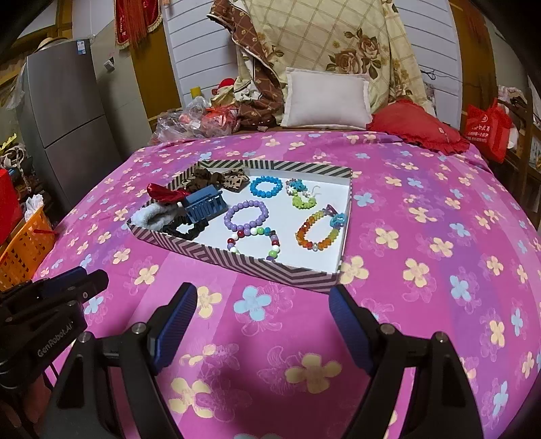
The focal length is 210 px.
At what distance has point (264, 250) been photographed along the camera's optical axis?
0.257 meters

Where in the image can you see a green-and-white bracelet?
(302, 194)

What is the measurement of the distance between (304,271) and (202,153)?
558 millimetres

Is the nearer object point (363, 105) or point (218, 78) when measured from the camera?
point (363, 105)

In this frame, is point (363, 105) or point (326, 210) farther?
point (363, 105)

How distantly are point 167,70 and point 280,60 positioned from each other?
749 mm

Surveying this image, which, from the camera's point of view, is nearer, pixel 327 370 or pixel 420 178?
pixel 327 370

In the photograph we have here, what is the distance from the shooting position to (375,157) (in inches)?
16.79

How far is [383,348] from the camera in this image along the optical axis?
0.060 m

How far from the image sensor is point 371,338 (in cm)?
6.6

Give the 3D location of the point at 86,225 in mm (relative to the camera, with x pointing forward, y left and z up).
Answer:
(413, 475, 17)

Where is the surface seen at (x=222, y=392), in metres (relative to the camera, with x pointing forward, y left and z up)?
(0.137, 0.033, -0.140)

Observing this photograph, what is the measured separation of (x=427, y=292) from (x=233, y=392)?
22.3 centimetres

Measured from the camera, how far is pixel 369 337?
6.7cm

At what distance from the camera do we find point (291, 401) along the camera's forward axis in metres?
0.125

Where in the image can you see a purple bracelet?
(246, 215)

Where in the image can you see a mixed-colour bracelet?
(255, 241)

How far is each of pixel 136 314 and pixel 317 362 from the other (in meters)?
0.211

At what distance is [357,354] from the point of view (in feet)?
0.230

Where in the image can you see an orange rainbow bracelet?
(320, 228)

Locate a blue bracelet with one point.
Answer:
(265, 186)

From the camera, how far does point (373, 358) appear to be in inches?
2.34
